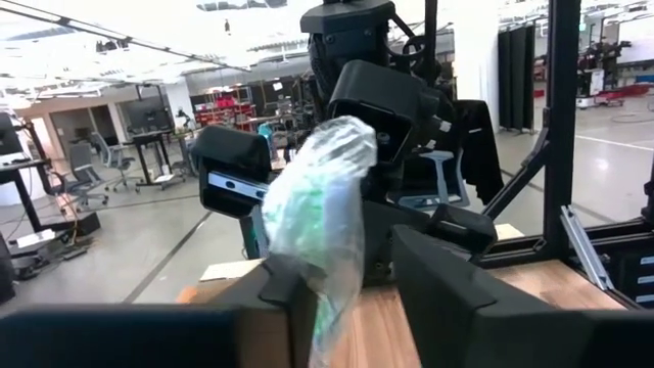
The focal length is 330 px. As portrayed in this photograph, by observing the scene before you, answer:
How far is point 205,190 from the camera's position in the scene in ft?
0.700

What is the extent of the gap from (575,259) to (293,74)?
17.573 feet

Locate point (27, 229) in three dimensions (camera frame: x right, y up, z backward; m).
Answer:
(-3.269, -0.461, -3.541)

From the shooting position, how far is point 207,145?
7.53 inches

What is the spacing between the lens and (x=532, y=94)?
491.1cm

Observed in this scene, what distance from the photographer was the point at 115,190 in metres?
5.332

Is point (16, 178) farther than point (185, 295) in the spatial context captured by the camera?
Yes

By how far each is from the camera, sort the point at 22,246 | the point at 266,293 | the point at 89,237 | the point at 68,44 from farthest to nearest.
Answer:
the point at 68,44 → the point at 89,237 → the point at 22,246 → the point at 266,293

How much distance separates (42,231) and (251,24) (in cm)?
384.1

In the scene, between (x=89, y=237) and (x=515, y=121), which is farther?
(x=515, y=121)

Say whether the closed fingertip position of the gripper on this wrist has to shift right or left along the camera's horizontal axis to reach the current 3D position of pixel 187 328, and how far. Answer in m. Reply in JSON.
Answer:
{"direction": "left", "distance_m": 0.025}

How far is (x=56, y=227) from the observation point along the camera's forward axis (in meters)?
3.574

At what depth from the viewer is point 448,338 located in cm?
6.9

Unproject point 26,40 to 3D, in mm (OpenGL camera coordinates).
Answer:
(-4070, 1968, -4406)

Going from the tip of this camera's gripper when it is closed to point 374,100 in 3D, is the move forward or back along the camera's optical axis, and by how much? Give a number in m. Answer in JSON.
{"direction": "forward", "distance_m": 0.064}

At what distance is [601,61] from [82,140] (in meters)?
7.982

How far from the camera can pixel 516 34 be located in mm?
4892

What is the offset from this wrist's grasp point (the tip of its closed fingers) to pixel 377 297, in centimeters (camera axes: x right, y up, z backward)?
(8.1, -18.9, -51.0)

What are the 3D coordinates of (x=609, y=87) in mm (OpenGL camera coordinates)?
(4401, 1561, -5130)

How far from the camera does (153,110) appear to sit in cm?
517.2

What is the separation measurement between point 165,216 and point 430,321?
4.682 m

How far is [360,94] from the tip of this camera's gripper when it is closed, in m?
0.094

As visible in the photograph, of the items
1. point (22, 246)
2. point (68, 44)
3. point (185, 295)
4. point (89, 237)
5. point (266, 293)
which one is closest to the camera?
point (266, 293)

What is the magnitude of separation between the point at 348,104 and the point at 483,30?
5.661 m

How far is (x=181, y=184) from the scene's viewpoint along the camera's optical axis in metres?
5.552

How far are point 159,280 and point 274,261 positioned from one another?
9.789ft

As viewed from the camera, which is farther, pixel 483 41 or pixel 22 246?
pixel 483 41
